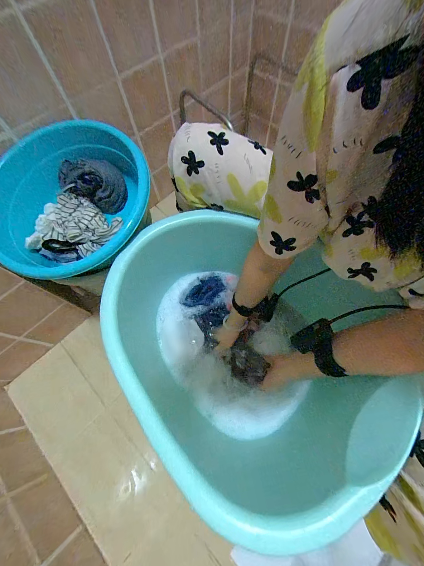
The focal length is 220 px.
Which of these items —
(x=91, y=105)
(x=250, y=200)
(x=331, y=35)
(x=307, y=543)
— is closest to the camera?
(x=331, y=35)

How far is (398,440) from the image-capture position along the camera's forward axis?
285mm

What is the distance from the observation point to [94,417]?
65.6cm

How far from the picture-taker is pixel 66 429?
63.3 centimetres

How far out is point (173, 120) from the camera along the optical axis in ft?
2.55

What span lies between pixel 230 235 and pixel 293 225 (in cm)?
25.8

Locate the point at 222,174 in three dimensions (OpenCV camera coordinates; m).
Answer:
(0.020, -0.200, 0.407)

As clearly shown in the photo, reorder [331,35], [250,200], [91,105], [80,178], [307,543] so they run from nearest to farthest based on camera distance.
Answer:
[331,35], [307,543], [250,200], [80,178], [91,105]

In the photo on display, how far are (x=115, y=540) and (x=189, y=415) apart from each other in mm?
382

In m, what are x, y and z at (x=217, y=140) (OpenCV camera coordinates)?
(0.009, -0.254, 0.393)

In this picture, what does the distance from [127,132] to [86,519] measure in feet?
3.63

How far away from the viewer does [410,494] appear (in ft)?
0.85

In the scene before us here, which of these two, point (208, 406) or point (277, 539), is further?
point (208, 406)

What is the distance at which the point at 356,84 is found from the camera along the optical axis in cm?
15.5

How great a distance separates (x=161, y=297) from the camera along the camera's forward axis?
0.62 m

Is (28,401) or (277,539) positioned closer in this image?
(277,539)

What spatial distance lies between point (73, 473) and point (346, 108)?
0.92 metres

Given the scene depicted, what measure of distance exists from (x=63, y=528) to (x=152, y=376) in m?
0.39

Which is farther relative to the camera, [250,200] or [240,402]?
[240,402]

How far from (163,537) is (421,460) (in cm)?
66.5

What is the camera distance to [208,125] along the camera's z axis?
1.316ft

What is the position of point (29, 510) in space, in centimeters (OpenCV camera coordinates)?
(-40.2, 50.2, 48.5)

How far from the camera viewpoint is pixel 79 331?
2.451 ft
